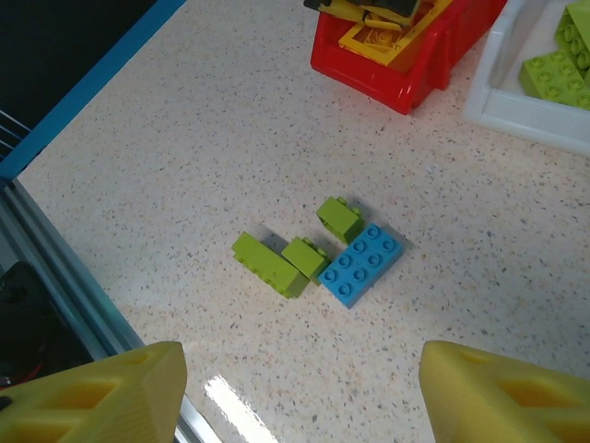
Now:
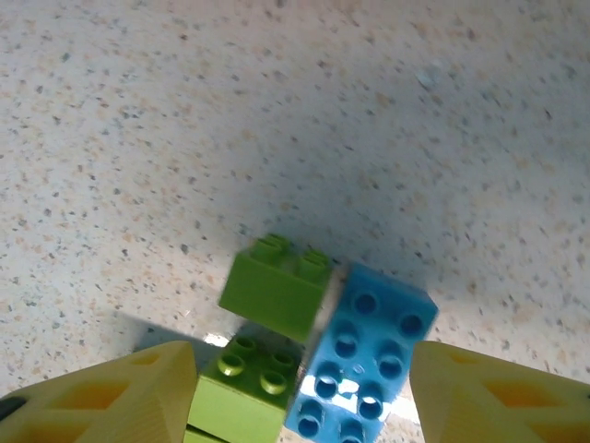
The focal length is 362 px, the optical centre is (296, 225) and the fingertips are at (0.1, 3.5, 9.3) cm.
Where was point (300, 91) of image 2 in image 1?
[378, 161]
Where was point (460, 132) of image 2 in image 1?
[437, 192]
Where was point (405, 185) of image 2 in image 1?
[407, 206]
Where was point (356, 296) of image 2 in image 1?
[369, 228]
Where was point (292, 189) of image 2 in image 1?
[360, 195]
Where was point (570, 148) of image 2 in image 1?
[482, 210]
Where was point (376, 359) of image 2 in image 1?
[368, 258]
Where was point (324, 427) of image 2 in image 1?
[334, 281]
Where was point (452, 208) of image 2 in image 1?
[425, 220]
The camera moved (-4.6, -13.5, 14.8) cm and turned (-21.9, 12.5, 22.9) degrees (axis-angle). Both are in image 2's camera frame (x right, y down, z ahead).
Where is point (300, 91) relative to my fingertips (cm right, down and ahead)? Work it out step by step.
In image 1: (378, 161)
Lens distortion: small
With the camera's turn undone = (378, 161) rotated by (21.9, -12.5, -22.9) degrees = (239, -11)
Parallax in y = -11 - 91 = -102 px
Pixels from centre = -11 - 225 = -236 px
Depth = (focal length * move down - pixels from centre * move ahead) / parallax = (362 * (-13.5) - (-236) * 14.8) / (-102) = (-4887 - (-3492.8)) / (-102) = -1394.2 / (-102) = 13.7 cm
Right of the camera = (x - centre x) * depth / focal length = (300 - 296) * 13.7 / 362 = 0.2 cm
Down from the camera = (y - centre y) * depth / focal length = (91 - 225) * 13.7 / 362 = -5.1 cm
From the fingertips = (right, down, depth) - fingertips = (0.2, -5.1, 13.7) - (0.1, 3.5, 9.3) = (0.1, -8.6, 4.4) cm
Between the fingers? no
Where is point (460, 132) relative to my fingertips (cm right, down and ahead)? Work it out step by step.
In image 1: (437, 192)
Lens distortion: small
With the camera's turn undone = (437, 192) rotated by (21.9, -12.5, -22.9) degrees = (312, 6)
Parallax in x = 312 - 460 = -148 px
Pixels from centre = 312 - 296 = 16 px
Depth = (focal length * move right - pixels from centre * move ahead) / parallax = (362 * (-4.6) - 16 * 14.8) / (-148) = (-1665.2 - 236.8) / (-148) = -1902 / (-148) = 12.9 cm
Right of the camera = (x - centre x) * depth / focal length = (460 - 296) * 12.9 / 362 = 5.8 cm
Down from the camera = (y - centre y) * depth / focal length = (132 - 225) * 12.9 / 362 = -3.3 cm
From the fingertips = (right, down, depth) - fingertips = (5.8, -3.3, 12.9) - (0.1, 3.5, 9.3) = (5.7, -6.8, 3.6) cm
Between the fingers? no
